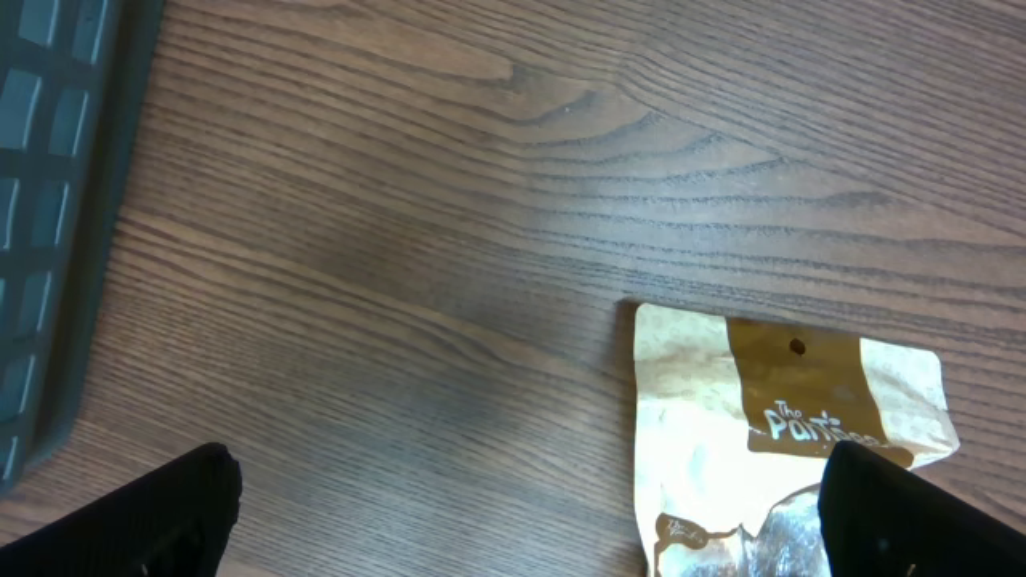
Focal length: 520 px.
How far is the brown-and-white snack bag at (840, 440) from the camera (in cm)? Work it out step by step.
Actual size ≈ 15.2 cm
Opposite edges: (635, 440), (957, 440)
Size in the image = 957 - 635 = 322 px
Distance from the camera = focal length × actual size / size in the image = 520 × 15.2 / 322 = 24.5 cm
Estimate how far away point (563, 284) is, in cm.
25.4
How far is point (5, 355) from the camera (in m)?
0.198
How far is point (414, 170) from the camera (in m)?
0.249
